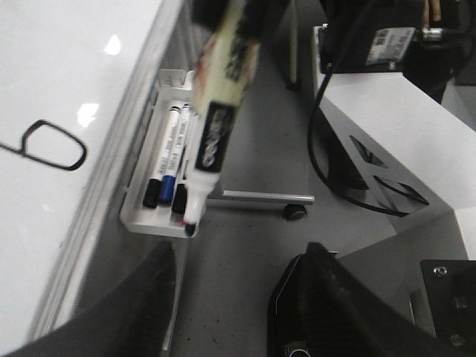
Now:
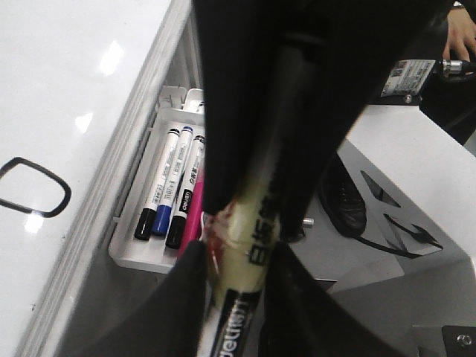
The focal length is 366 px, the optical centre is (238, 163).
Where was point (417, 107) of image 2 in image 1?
[401, 73]
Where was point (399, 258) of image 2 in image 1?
[391, 218]
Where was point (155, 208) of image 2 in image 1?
[160, 178]
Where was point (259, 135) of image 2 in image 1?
moved
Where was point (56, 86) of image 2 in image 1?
[68, 59]
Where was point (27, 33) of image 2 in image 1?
[40, 13]
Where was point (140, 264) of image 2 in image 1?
[149, 227]
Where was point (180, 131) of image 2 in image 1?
[180, 108]
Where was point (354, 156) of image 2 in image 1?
[343, 122]
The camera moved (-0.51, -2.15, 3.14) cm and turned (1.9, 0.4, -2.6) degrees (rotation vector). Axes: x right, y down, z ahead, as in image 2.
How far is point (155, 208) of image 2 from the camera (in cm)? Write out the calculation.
In image 1: (160, 178)
Lens distortion: small
Without the rotation = (160, 178) rotated by (-1.9, -0.4, 2.6) degrees = (156, 187)
Shift in y = 187 − 208 = -21 px
Pixels from centre = 187 − 163 = 24 px
Depth = (focal length × move down − pixels from centre × move ahead) ÷ shift = (366 × (-2.15) − 24 × 3.14) ÷ (-21) = (-786.9 − 75.36) ÷ (-21) = -862.26 ÷ (-21) = 41.1 cm
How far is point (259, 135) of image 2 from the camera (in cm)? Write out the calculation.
In image 1: it moved, so can't triangulate
Depth ≈ 9.1 cm
